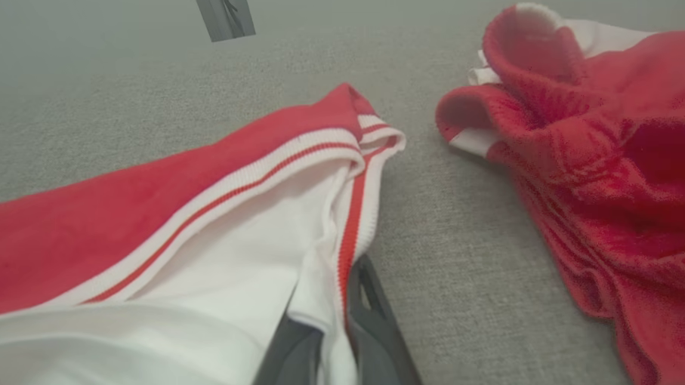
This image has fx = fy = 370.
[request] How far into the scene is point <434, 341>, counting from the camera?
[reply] Along the camera's viewing axis, point <434, 341> is 4.2 inches out.
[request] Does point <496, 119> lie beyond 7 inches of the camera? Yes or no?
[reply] no
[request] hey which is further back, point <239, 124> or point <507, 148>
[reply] Between point <507, 148> and point <239, 124>, the one that lies farther from the camera is point <239, 124>.
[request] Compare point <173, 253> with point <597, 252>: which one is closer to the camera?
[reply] In this photo, of point <173, 253> and point <597, 252>, the one closer to the camera is point <597, 252>.
